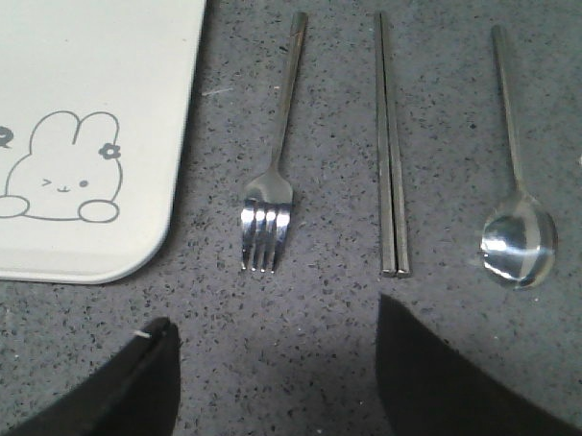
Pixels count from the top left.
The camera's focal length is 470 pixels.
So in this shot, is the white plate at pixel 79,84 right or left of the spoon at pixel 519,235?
left
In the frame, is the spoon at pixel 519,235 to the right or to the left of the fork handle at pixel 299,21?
right
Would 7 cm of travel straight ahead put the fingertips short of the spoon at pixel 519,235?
yes
